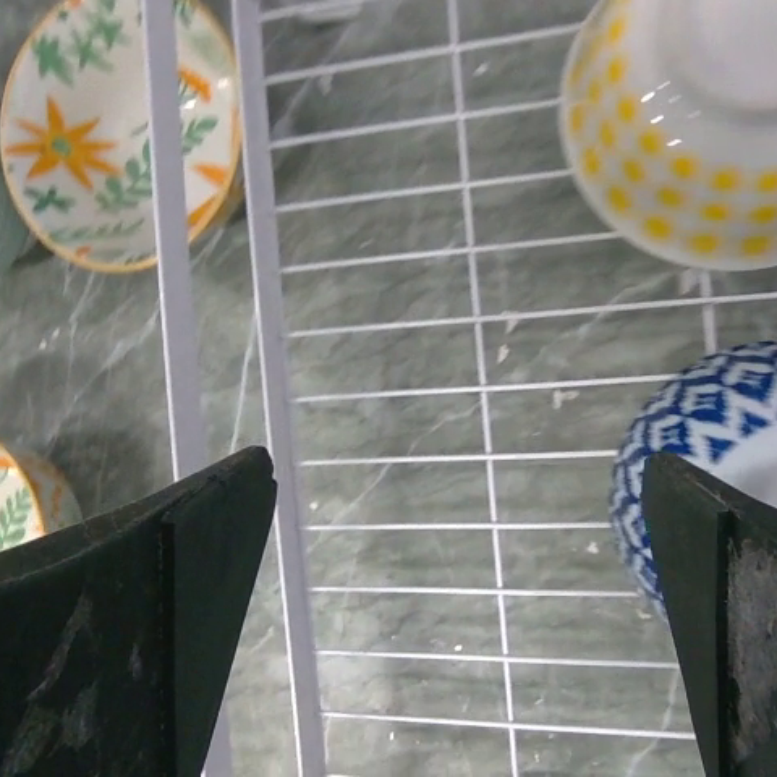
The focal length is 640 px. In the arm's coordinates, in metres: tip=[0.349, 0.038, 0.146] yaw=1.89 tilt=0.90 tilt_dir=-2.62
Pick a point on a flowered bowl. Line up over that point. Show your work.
Flowered bowl: at (10, 497)
Spot straight below the gripper: (549, 421)
Offset right in the picture: about -0.287 m
Offset up in the picture: about -0.046 m
Picture right, in the arm's axes = (cos(yaw), sin(yaw)) = (cos(1.89), sin(1.89)) = (-0.314, 0.949)
Picture up, in the arm's axes = (-sin(yaw), cos(yaw)) = (-0.949, -0.314)
Move = offset right * picture right + offset up * picture up = -0.287 * (-0.314, 0.949) + (-0.046) * (-0.949, -0.314) = (0.134, -0.258) m
Target = tip + move = (0.349, 0.038) + (0.134, -0.258) = (0.483, -0.220) m
Length of the move = sqrt(0.134^2 + (-0.258)^2) = 0.291 m
Lined up before the move (within 0.02 m)? 0.291 >= 0.02, so no
